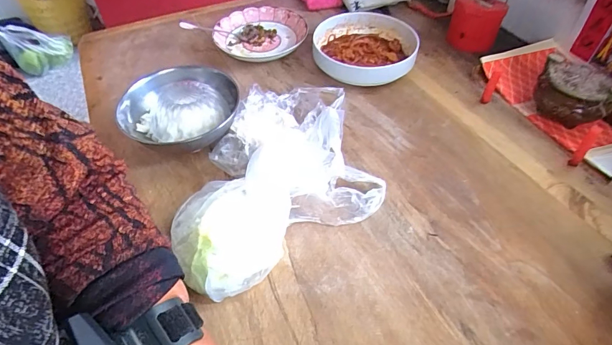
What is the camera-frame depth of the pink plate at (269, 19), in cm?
84.5
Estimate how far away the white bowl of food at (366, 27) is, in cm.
78.1
